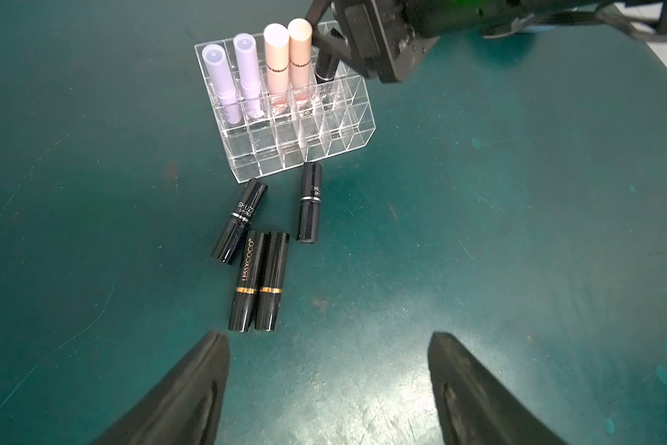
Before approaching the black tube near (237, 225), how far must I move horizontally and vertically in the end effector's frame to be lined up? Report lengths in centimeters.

8.3 cm left, 4.8 cm down

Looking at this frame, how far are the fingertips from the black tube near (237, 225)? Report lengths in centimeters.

17.5 cm

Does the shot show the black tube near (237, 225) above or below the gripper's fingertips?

above

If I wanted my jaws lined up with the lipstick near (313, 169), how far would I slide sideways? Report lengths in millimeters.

16 mm left

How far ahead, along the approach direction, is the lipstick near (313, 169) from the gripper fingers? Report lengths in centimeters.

19.4 cm

